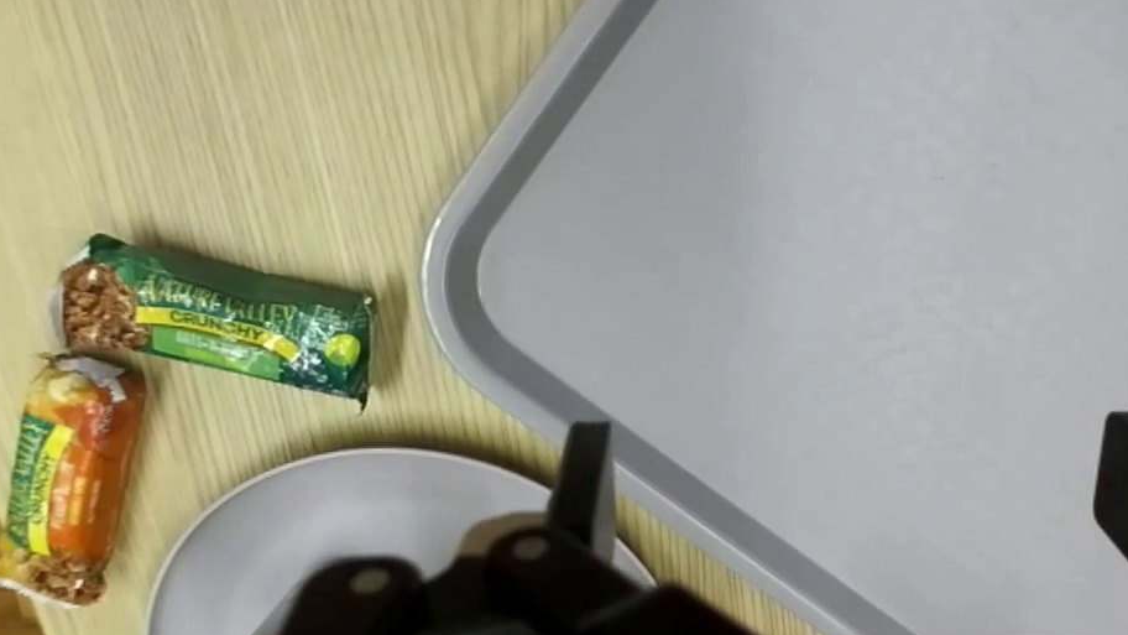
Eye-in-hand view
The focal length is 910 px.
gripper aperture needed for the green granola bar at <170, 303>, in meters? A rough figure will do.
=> Around 0.04 m
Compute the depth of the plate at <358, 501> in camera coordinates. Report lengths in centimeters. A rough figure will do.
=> Around 42 cm
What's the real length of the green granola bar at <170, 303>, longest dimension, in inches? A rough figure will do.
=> Around 5 in
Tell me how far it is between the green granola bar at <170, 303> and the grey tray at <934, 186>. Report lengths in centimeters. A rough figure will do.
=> Around 31 cm
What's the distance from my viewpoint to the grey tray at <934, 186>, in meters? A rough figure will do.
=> Around 0.36 m
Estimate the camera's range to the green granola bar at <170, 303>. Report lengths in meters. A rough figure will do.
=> Around 0.37 m
